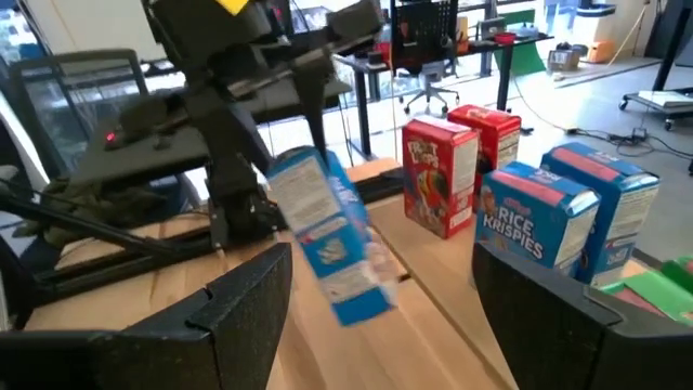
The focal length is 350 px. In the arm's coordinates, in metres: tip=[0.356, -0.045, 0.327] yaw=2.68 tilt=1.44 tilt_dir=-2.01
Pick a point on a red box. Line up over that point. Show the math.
Red box: at (439, 141)
Where the gripper would land: below the picture
Error right in the picture ≈ 0.068 m
Error up in the picture ≈ 0.254 m
Picture right, in the arm's axes = (cos(yaw), sin(yaw)) = (cos(2.68), sin(2.68)) = (-0.895, 0.445)
Picture up, in the arm's axes = (-sin(yaw), cos(yaw)) = (-0.445, -0.895)
Move = error right · picture right + error up · picture up = 0.068 · (-0.895, 0.445) + 0.254 · (-0.445, -0.895) = (-0.174, -0.197) m
Goal = tip + move = (0.356, -0.045) + (-0.174, -0.197) = (0.182, -0.242) m
Length of the move = √((-0.174)² + (-0.197)²) = 0.263 m
Already lined up (within 0.02 m)? 0.263 ≥ 0.02, so no
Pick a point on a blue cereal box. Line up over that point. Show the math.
Blue cereal box: at (537, 207)
Where the gripper would land: below the picture
Error right in the picture ≈ 0.112 m
Error up in the picture ≈ 0.129 m
Picture right, in the arm's axes = (cos(yaw), sin(yaw)) = (cos(2.68), sin(2.68)) = (-0.895, 0.445)
Picture up, in the arm's axes = (-sin(yaw), cos(yaw)) = (-0.445, -0.895)
Move = error right · picture right + error up · picture up = 0.112 · (-0.895, 0.445) + 0.129 · (-0.445, -0.895) = (-0.158, -0.066) m
Goal = tip + move = (0.356, -0.045) + (-0.158, -0.066) = (0.198, -0.111) m
Length of the move = √((-0.158)² + (-0.066)²) = 0.171 m
Already lined up (within 0.02 m)? 0.171 ≥ 0.02, so no
